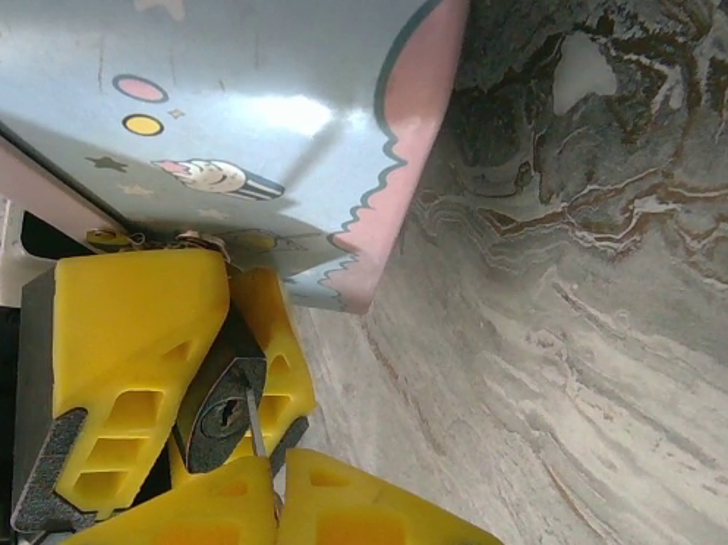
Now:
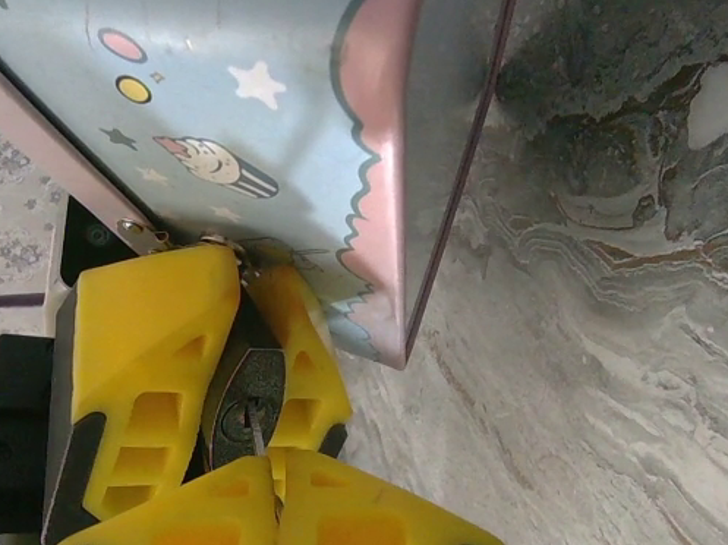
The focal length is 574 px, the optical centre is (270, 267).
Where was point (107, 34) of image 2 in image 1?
moved
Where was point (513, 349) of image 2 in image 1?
[426, 320]
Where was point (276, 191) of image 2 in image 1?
moved
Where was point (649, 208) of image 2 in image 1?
[527, 174]
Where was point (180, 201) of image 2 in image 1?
moved
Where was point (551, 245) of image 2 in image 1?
[453, 216]
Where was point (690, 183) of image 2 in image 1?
[556, 148]
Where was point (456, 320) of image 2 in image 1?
[381, 296]
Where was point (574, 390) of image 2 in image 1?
[475, 355]
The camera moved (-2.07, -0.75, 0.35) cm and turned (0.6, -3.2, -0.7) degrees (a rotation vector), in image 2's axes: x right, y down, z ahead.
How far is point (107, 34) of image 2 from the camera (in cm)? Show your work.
Same point in image 1: it moved, so can't triangulate
Depth ≈ 6.8 cm
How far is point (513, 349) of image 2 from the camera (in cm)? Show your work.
Same point in image 1: (426, 320)
Lens distortion: small
Corrected for the turn = (426, 320) rotated by (-0.6, 3.2, 0.7) degrees = (460, 329)
Disparity in x = 460 − 513 = -53 px
Pixels from centre = 460 − 270 = 190 px
Depth = (focal length × move right − pixels from centre × move ahead) ÷ disparity = (574 × (-2.07) − 190 × 0.35) ÷ (-53) = (-1188.18 − 66.5) ÷ (-53) = -1254.68 ÷ (-53) = 23.7 cm
